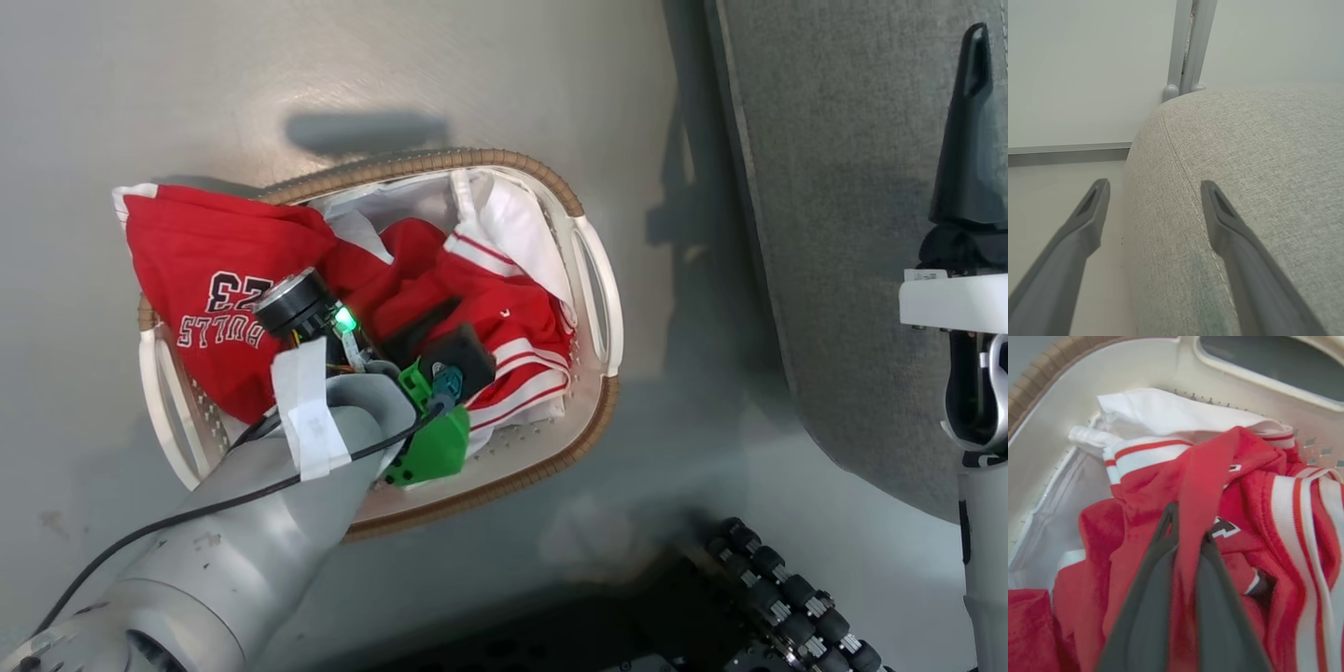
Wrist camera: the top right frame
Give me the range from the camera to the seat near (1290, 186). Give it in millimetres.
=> 154 millimetres
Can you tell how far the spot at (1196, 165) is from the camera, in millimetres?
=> 176 millimetres
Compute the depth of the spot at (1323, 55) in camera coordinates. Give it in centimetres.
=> 56.4 centimetres
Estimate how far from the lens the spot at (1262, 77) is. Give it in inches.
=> 22.1 inches
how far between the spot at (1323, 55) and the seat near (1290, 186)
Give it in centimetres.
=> 56.2 centimetres
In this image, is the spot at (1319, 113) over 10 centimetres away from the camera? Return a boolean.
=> true
